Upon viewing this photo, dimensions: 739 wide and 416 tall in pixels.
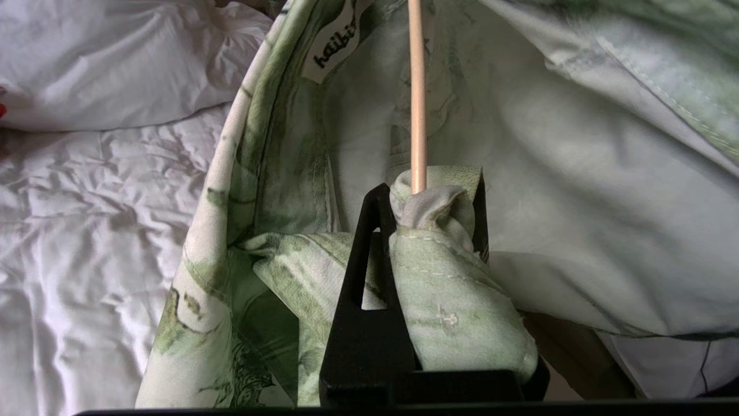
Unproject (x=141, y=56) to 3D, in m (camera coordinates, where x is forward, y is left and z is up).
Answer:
(0.717, 0.443, 0.304)

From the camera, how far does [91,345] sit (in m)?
0.41

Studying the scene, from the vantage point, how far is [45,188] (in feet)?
1.90

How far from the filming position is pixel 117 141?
2.336 ft

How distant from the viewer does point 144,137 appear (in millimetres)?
743

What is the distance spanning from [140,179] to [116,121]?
0.592 feet

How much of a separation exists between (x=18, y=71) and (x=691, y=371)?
1525 mm

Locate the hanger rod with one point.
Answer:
(417,86)

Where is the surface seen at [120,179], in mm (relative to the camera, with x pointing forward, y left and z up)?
(632, 424, 57)

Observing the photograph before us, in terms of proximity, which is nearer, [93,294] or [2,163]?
[93,294]

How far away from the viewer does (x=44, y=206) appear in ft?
1.80

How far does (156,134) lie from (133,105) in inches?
2.60

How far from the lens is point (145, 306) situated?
46.3cm

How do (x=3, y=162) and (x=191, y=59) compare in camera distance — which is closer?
(x=3, y=162)

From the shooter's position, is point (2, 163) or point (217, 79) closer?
point (2, 163)

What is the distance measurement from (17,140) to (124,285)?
0.40 meters

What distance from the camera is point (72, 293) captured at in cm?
45.3

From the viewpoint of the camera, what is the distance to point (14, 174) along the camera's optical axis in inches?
22.99
